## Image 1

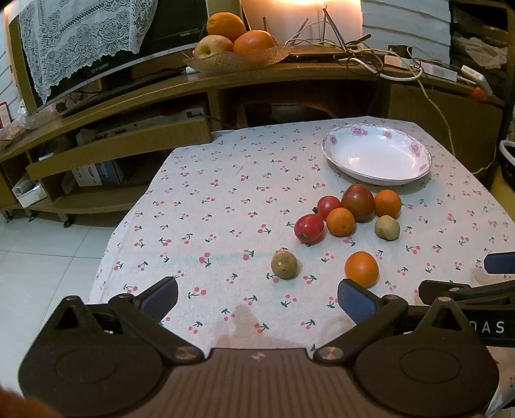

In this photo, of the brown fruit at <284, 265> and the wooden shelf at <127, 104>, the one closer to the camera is the brown fruit.
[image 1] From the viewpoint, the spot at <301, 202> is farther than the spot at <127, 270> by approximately 0.068m.
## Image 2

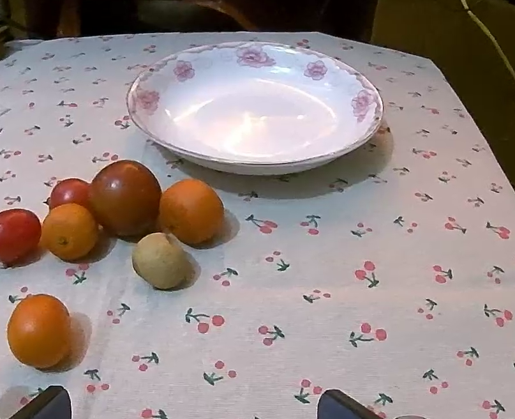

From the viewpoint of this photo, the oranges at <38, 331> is 0.188m away.
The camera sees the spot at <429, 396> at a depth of 0.198m.
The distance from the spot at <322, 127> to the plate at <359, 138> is 0.050m.
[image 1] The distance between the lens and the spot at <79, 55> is 0.530m.
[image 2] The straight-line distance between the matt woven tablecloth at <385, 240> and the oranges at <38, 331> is 0.196m.
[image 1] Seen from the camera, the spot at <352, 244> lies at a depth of 0.253m.
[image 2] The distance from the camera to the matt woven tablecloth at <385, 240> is 0.274m.
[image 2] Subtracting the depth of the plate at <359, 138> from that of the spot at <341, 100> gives 0.062m.
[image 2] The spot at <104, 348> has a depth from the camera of 0.209m.
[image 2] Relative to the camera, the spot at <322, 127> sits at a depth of 0.349m.
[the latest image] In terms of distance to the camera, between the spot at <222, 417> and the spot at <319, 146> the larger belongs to the spot at <319, 146>.
